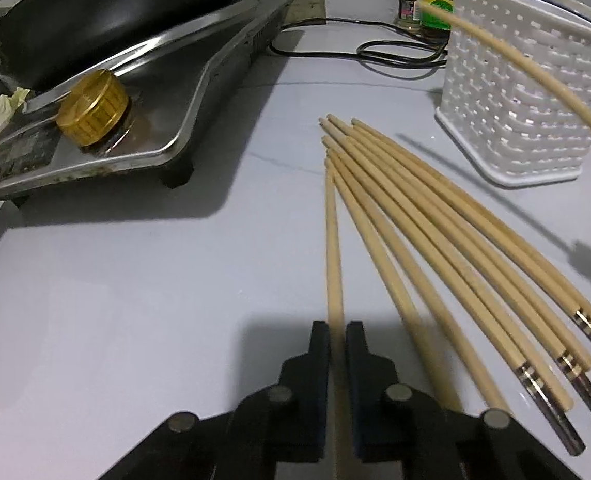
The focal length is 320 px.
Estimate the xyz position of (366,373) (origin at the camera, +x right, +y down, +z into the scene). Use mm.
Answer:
(21, 40, 88)

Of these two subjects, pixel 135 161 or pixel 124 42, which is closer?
pixel 135 161

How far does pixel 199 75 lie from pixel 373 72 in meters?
0.217

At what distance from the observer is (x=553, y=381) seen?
91mm

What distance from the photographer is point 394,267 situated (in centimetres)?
14.5

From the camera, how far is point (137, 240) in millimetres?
184

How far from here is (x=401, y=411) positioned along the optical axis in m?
0.069

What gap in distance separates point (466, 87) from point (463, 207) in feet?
0.284

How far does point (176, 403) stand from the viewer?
119 mm

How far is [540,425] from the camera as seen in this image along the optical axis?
8.5 cm

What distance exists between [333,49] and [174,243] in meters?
0.323

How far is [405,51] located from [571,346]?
372 millimetres

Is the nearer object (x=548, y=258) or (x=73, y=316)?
(x=548, y=258)

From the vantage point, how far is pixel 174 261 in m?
0.168

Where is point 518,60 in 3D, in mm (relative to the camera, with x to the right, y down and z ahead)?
(84, -72, 86)

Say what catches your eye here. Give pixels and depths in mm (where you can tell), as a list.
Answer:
- cable [378, 52]
- white perforated basket [518, 89]: 121 mm

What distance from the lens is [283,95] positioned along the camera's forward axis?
0.275 meters

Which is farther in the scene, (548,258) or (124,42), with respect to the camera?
(124,42)
